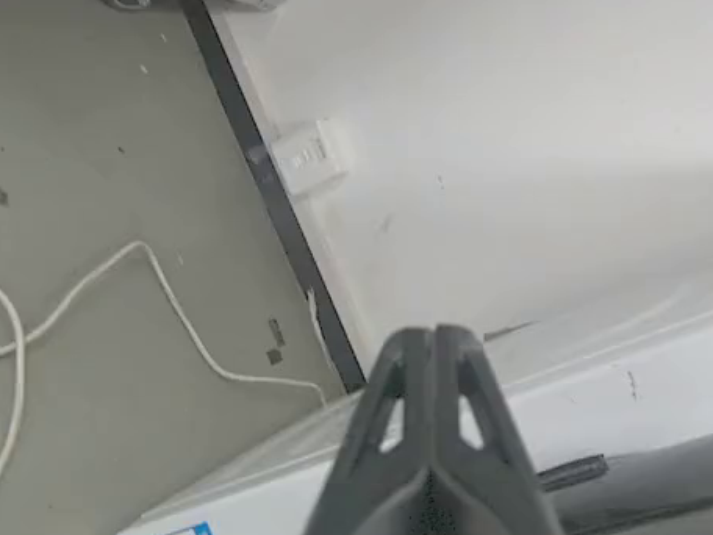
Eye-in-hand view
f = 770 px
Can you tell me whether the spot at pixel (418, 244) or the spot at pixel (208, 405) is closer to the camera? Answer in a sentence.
That's the spot at pixel (208, 405).

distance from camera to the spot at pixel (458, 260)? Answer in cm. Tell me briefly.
118.3 centimetres or so.

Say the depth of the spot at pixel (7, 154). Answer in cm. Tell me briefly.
Roughly 89.3 centimetres from the viewpoint.

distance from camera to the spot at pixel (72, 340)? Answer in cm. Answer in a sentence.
That's 85.5 centimetres.

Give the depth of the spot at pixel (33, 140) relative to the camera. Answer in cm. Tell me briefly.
93.1 centimetres.

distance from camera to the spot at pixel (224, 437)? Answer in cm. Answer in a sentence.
The camera is 98.1 centimetres from the spot at pixel (224, 437).

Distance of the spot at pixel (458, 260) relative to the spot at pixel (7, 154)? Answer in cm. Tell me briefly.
Best guess: 62.7 centimetres.

